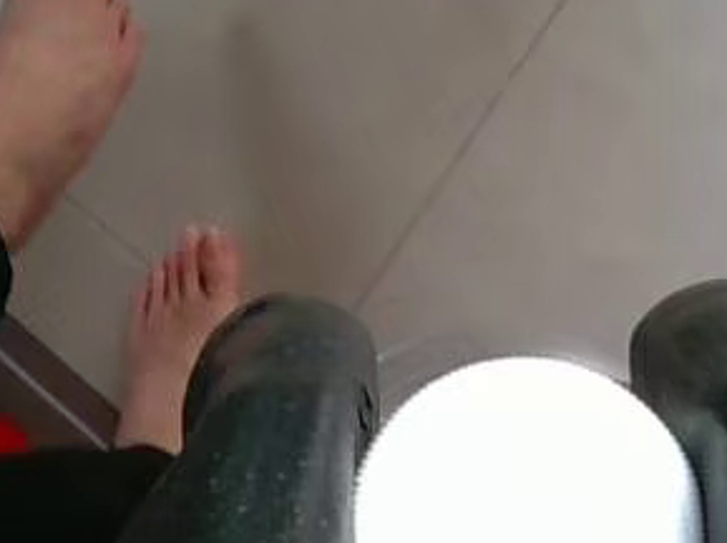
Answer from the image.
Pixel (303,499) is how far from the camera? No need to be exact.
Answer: I'd estimate 7 centimeters.
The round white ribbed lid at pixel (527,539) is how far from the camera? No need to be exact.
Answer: I'd estimate 7 centimeters.
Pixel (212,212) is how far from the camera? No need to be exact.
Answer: I'd estimate 74 centimeters.
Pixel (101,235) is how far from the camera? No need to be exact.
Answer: I'd estimate 78 centimeters.
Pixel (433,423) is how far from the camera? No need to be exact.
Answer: I'd estimate 8 centimeters.
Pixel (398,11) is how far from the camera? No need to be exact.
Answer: I'd estimate 68 centimeters.
